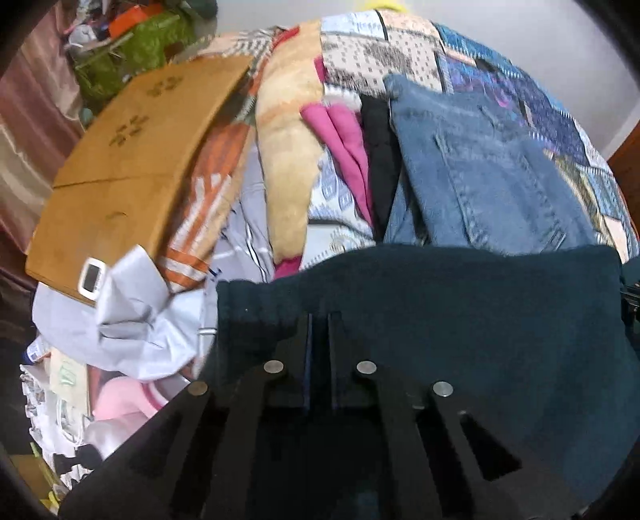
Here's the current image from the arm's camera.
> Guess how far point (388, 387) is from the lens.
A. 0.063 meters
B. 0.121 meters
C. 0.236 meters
A
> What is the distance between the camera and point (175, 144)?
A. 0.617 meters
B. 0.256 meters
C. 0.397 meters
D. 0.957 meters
B
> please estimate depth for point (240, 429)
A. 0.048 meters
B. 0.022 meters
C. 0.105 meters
A
